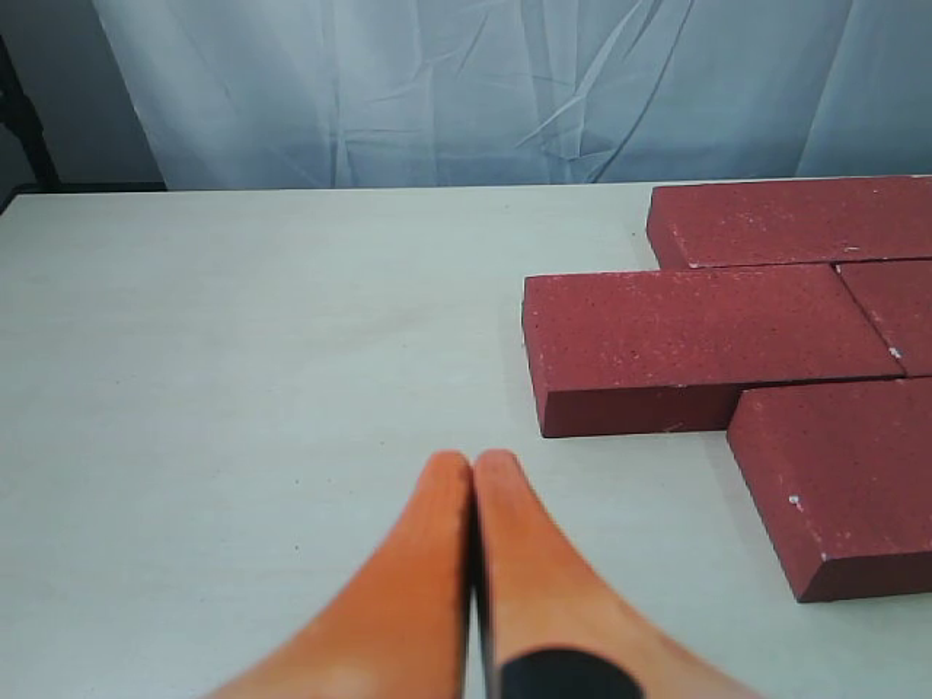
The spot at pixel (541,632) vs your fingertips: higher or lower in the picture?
lower
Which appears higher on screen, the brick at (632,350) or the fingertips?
the brick at (632,350)
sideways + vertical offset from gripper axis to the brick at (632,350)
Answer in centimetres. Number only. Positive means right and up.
[11.4, -12.2]
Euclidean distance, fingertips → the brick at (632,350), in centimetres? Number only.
39.0
